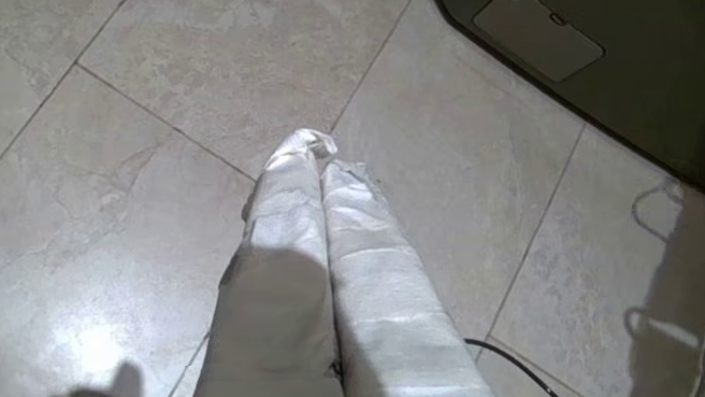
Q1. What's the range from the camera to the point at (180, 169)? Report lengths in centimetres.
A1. 91.7 cm.

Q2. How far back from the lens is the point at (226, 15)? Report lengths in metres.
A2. 0.995 m.

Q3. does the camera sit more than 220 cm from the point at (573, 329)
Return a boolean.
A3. False

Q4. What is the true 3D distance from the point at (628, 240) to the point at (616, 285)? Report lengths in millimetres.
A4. 77 mm.

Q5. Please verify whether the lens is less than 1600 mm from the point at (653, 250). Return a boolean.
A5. True

